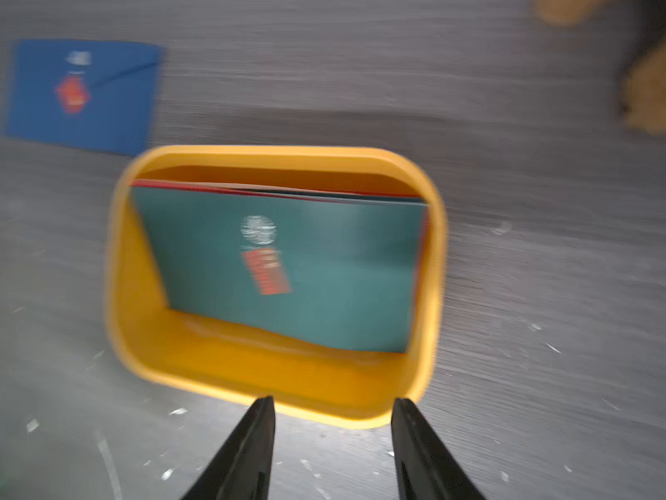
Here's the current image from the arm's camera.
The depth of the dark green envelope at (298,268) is nineteen centimetres.
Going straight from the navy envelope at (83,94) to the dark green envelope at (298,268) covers thirty-four centimetres.
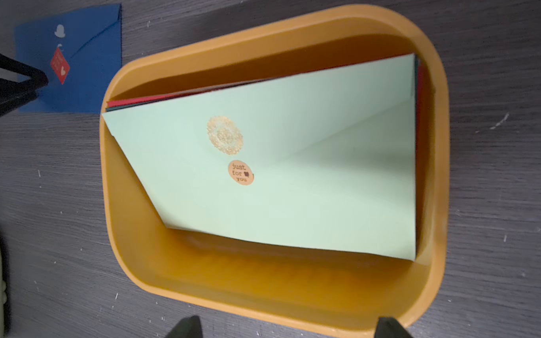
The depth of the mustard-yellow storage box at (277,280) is nineteen centimetres.
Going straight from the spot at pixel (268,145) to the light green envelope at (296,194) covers three centimetres.
